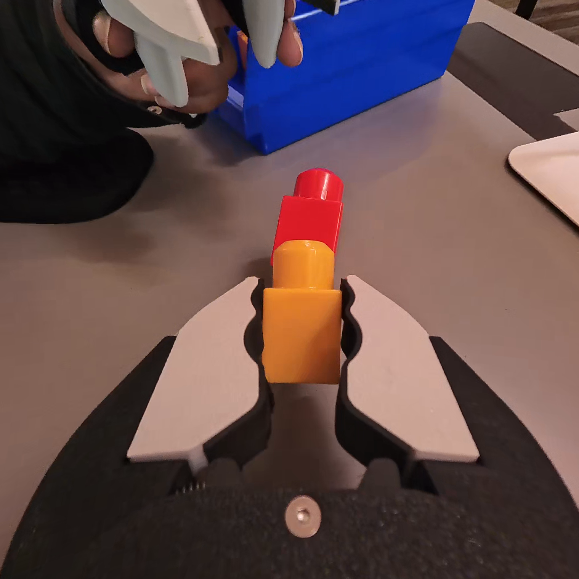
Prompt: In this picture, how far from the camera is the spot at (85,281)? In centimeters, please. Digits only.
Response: 23.9

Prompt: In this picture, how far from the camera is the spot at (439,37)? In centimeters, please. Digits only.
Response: 33.2

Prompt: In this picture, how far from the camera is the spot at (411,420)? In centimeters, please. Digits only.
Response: 6.6

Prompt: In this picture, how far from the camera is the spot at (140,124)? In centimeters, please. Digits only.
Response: 26.5

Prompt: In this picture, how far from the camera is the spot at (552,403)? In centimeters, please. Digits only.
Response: 16.4

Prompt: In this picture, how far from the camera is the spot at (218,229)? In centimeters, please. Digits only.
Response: 26.1

